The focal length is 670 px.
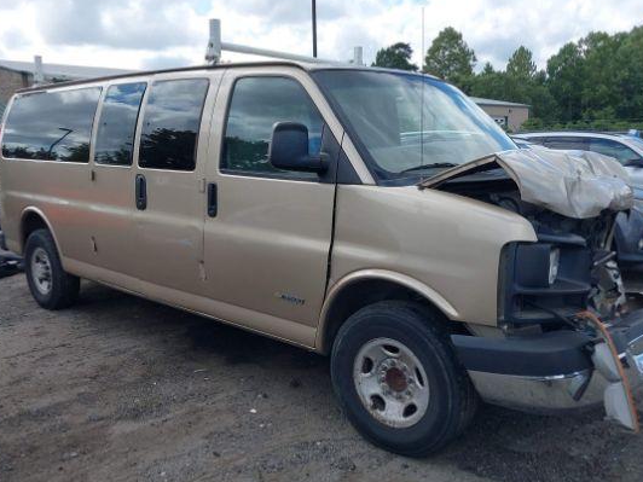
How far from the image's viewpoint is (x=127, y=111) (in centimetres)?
540

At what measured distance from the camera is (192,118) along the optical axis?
4726mm

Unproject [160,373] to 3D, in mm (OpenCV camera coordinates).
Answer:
(-1213, 1000, 5044)

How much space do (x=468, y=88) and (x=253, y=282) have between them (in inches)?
2544

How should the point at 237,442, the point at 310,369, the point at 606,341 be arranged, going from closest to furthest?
the point at 606,341
the point at 237,442
the point at 310,369

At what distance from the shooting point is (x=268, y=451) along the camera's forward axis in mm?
3827

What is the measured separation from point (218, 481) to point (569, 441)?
2.00 meters

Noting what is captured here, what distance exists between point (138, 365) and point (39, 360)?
2.82 ft

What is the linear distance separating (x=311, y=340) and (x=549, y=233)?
1556mm

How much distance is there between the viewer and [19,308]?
7030 mm

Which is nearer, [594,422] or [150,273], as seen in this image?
[594,422]

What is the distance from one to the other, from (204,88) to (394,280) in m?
2.11

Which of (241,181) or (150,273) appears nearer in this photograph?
(241,181)

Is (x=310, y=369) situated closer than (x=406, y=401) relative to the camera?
No

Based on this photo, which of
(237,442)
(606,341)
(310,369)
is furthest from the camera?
(310,369)

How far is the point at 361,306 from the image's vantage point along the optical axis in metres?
3.99

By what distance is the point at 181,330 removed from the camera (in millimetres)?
6037

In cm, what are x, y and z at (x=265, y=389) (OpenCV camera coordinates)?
(-39, 104, 470)

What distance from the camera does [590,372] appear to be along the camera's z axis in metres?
3.12

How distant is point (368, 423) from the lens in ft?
12.3

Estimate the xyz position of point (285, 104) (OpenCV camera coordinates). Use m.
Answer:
(-0.22, -0.86, 4.19)

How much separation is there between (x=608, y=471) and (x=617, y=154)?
840 cm

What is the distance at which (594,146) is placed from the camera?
1083 cm
